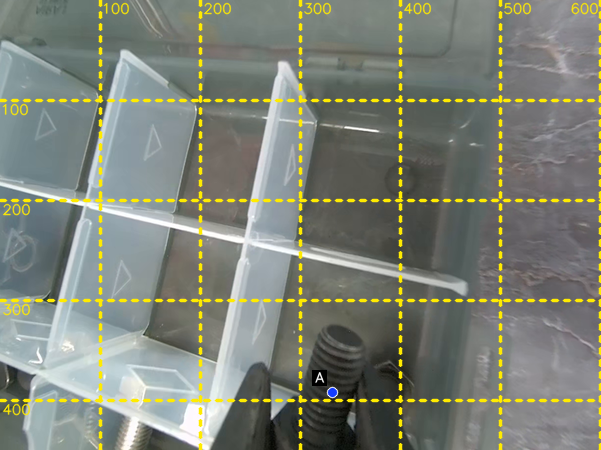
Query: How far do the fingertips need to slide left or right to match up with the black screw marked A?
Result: right 0.6 centimetres
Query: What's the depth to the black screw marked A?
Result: 7.9 centimetres
